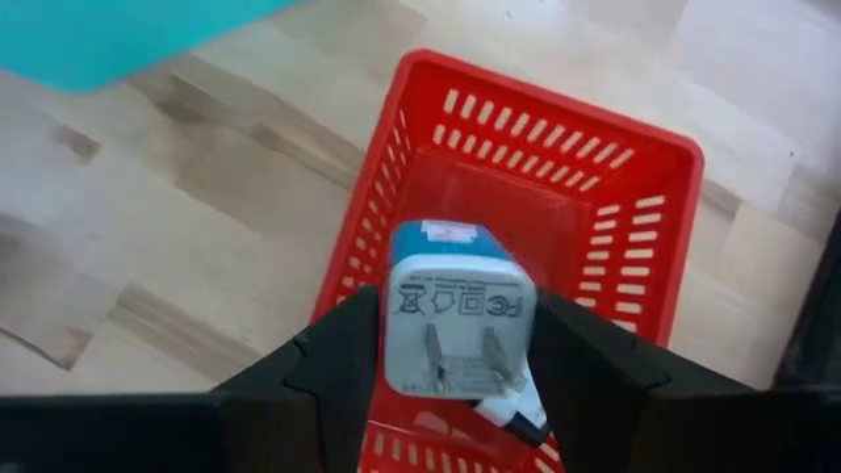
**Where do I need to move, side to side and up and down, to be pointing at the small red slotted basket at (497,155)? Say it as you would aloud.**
Right: one inch, up: one inch

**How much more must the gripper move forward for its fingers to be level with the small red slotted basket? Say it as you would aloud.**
Four inches

